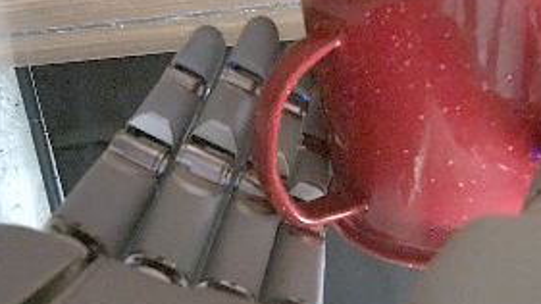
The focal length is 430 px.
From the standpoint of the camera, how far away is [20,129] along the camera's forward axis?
2.274 ft

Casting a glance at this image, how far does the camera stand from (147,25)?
0.331 metres

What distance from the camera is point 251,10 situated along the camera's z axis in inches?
11.75

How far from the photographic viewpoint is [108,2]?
237 millimetres

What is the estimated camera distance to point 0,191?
644 millimetres

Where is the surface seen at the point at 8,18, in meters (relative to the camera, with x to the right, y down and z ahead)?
(-0.152, -0.071, 0.258)

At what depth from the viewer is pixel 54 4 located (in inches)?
9.10

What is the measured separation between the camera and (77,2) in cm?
23.1

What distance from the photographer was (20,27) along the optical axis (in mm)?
294

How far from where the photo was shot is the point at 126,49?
49.1 cm
